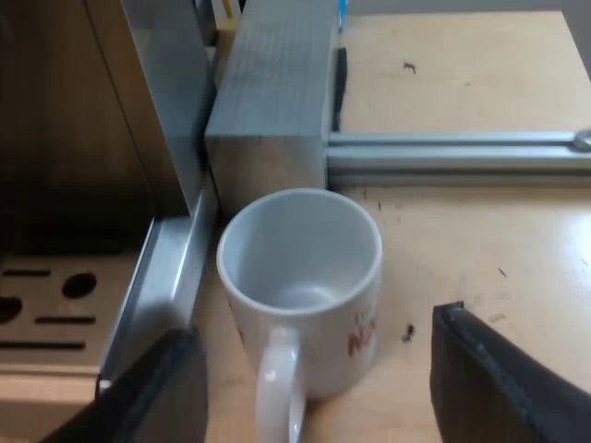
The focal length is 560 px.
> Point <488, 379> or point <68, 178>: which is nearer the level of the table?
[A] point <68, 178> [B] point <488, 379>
[A]
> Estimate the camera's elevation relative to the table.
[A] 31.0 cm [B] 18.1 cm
[A]
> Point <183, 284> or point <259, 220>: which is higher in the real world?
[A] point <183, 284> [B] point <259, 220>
[B]
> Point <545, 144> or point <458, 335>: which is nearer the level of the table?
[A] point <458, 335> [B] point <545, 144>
[B]
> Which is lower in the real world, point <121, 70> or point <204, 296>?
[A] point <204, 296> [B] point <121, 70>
[A]
